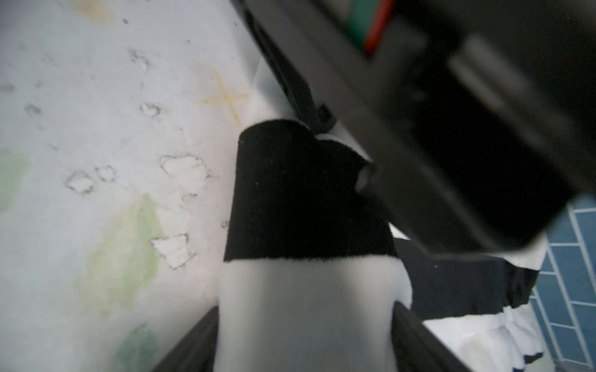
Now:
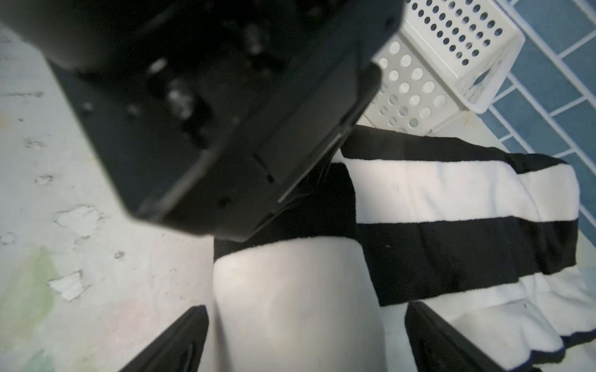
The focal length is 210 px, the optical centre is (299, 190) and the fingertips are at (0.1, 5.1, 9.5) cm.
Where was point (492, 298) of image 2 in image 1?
[495, 322]
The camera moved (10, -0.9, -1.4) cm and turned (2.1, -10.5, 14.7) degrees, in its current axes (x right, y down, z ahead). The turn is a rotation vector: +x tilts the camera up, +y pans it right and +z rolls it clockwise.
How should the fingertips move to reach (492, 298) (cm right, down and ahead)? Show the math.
Same point in image 1: (495, 322)
Lens distortion: small
Without the rotation = (495, 322) rotated by (-2.1, 10.5, -14.7) degrees = (629, 293)
Parallax in x = 629 - 492 = 137 px
Pixels from centre = 629 - 299 = 330 px
Depth = (focal length × move right - pixels from centre × move ahead) / parallax = (210 × 10 - 330 × (-1.4)) / 137 = (2100 - (-462)) / 137 = 2562 / 137 = 18.7 cm
Right of the camera ≈ 17.2 cm
Down from the camera ≈ 9.0 cm
From the fingertips = (right, down, depth) - fingertips = (17.2, 9.0, 18.7) - (0.1, 5.1, 9.5) = (17.1, 3.9, 9.2) cm
If I closed now, would that point be between the fingertips? no
